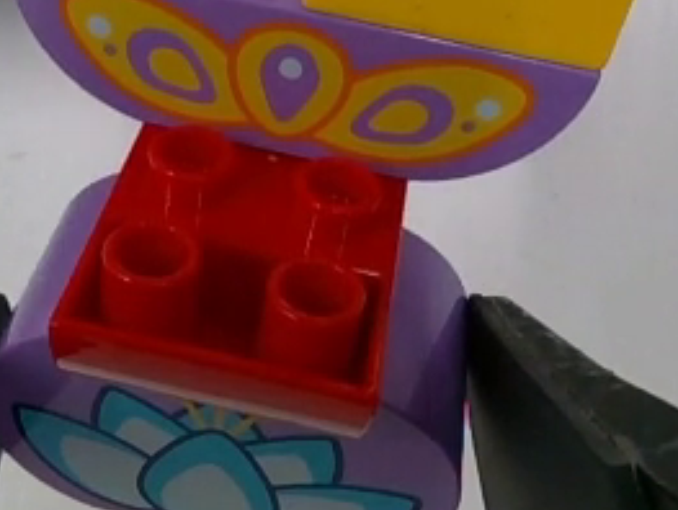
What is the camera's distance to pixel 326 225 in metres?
0.105

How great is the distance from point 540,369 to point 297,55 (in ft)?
0.142

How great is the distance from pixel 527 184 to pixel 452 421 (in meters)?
0.151

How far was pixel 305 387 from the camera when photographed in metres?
0.095

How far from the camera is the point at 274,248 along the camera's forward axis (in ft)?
0.339

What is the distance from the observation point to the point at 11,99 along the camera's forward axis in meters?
0.307

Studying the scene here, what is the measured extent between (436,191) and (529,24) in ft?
0.574

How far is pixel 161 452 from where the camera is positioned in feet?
0.416

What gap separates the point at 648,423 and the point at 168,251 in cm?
4.8

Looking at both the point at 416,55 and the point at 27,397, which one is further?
the point at 27,397

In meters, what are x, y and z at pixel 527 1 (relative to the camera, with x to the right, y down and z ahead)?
(0.018, -0.024, 0.097)

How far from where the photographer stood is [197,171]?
10.9cm

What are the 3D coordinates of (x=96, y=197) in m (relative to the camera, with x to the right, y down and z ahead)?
(-0.032, -0.008, 0.133)

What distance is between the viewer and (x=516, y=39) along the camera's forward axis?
0.328 feet

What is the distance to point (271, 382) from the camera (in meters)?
0.096

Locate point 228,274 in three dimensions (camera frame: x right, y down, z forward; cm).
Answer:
(-1.1, 0.2, 10.3)

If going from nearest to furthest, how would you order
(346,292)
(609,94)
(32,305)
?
(346,292), (32,305), (609,94)

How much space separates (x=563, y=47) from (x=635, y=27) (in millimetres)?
163

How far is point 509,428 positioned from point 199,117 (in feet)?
0.175

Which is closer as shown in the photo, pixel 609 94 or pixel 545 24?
pixel 545 24

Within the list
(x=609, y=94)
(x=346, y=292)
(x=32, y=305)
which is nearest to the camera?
(x=346, y=292)

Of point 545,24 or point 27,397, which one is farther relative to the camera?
point 27,397

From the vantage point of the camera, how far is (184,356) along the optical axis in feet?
0.316
